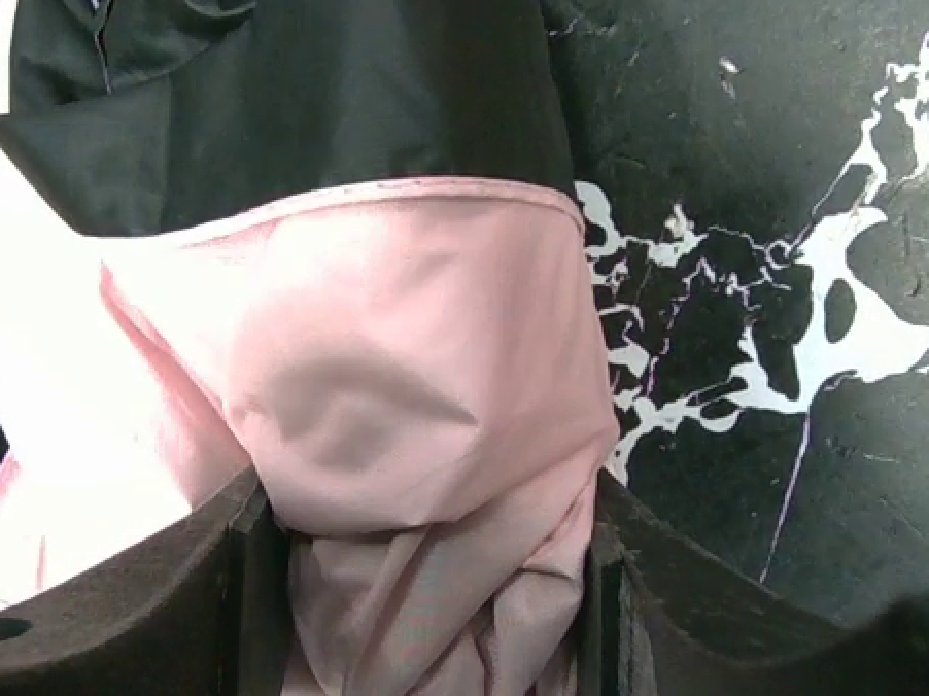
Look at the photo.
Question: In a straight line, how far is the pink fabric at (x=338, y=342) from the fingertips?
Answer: The pink fabric at (x=338, y=342) is 5 cm away.

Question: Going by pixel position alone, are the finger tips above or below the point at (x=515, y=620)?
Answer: The finger tips appear above the point at (x=515, y=620) in the image.

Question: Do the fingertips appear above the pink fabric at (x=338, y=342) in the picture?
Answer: No.

